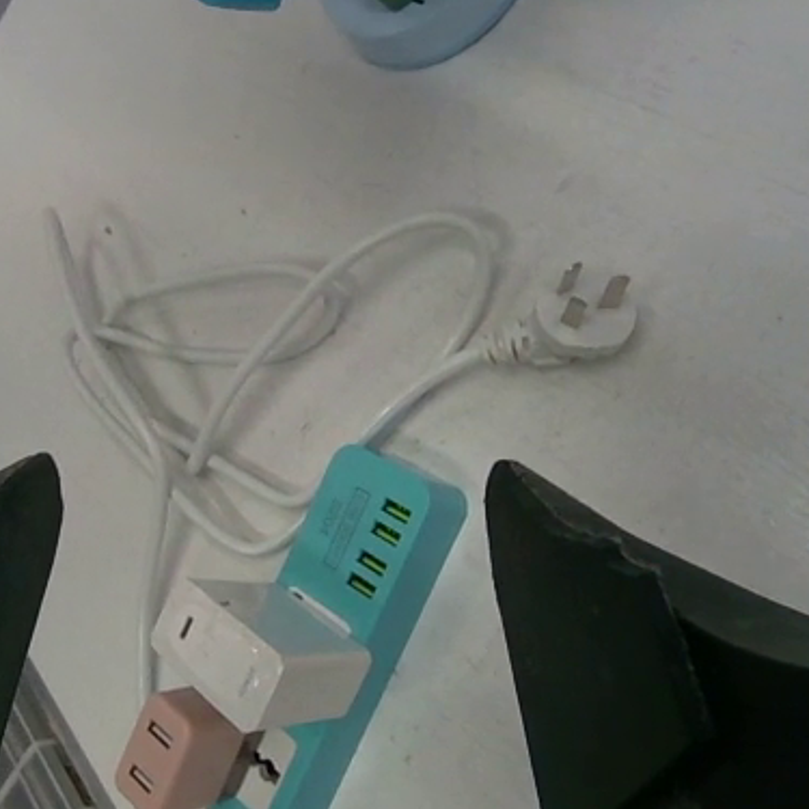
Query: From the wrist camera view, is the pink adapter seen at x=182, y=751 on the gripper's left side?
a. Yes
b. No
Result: a
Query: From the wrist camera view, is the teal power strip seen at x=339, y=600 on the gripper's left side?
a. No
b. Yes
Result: a
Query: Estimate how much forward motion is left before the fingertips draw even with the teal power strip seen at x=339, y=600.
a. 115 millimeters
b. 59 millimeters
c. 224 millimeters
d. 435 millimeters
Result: b
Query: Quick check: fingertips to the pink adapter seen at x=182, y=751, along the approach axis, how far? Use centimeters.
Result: 0.5 centimeters
